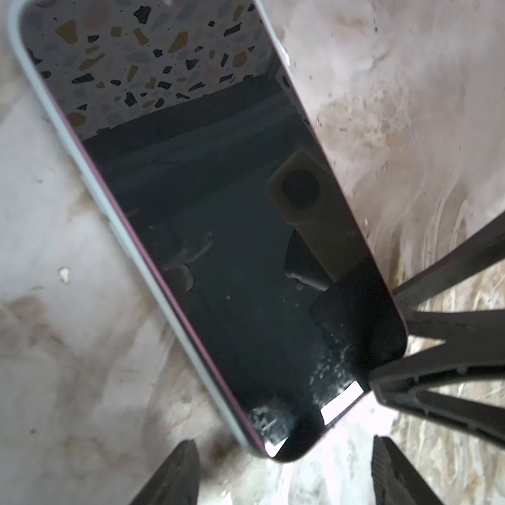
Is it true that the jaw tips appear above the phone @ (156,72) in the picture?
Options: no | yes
no

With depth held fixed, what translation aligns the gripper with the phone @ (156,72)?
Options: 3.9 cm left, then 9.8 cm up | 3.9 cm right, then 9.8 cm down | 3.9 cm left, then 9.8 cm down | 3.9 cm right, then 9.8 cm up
3.9 cm left, then 9.8 cm up

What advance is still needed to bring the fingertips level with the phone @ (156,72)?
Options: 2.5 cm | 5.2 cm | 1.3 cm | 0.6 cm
5.2 cm

